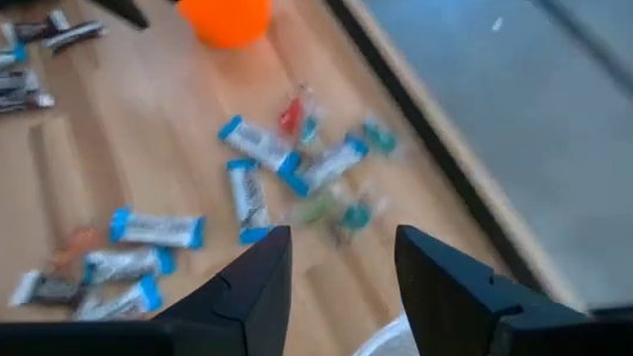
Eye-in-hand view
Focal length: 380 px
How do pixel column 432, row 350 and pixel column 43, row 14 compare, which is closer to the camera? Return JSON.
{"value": "pixel column 432, row 350"}
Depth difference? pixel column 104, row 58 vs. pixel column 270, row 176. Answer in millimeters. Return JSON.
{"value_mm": 65}
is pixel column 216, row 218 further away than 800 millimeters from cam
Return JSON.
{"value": false}
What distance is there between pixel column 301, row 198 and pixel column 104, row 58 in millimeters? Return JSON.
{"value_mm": 321}
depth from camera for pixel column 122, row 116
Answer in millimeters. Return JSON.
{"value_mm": 454}
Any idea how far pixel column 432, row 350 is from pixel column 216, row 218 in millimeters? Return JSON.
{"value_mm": 347}
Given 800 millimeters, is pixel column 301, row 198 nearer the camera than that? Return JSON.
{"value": true}
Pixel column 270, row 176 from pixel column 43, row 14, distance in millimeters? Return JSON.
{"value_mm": 405}
